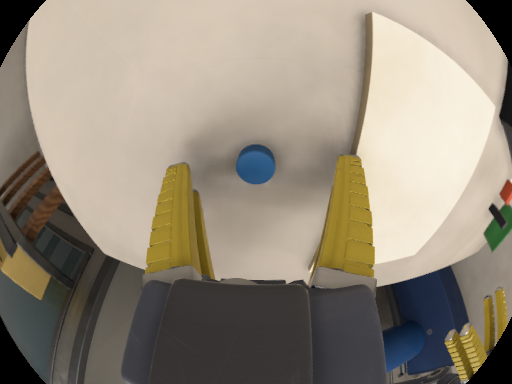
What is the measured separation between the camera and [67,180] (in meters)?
0.186

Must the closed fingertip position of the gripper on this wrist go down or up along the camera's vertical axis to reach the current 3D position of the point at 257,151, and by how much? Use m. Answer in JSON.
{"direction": "up", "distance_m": 0.020}

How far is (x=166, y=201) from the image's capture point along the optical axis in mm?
97

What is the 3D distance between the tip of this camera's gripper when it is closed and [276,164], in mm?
22

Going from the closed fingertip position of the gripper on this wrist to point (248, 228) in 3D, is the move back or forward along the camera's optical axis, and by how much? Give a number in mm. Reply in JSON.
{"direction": "forward", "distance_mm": 74}

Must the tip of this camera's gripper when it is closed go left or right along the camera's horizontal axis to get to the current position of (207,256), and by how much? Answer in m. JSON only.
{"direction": "left", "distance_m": 0.037}

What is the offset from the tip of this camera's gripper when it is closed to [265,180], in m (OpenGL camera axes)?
(0.003, -0.002, -0.006)

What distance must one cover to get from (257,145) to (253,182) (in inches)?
1.31

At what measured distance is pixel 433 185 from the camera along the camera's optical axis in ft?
0.466

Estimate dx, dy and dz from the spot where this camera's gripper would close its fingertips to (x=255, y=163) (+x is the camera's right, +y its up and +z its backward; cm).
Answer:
(-0.6, 1.1, 0.5)

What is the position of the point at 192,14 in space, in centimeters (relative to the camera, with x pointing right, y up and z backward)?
(-4.8, 13.4, -7.3)

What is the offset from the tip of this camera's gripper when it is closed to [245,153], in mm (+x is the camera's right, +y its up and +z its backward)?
(-14, 19, 10)

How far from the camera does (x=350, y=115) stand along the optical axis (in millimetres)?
121

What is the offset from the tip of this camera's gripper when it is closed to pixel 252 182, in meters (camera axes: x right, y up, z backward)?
(-0.009, -0.004, -0.008)

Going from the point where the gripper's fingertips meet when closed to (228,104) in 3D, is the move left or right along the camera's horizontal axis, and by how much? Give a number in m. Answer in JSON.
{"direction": "left", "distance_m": 0.028}

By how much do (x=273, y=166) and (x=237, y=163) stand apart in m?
0.030

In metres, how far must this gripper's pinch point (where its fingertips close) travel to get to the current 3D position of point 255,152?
0.023

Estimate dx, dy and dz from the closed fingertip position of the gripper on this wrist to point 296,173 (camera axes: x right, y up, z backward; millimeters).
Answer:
(33, 5, -17)

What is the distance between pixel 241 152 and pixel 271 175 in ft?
0.108

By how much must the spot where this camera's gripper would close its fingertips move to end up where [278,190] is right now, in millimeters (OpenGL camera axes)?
(18, -11, -31)
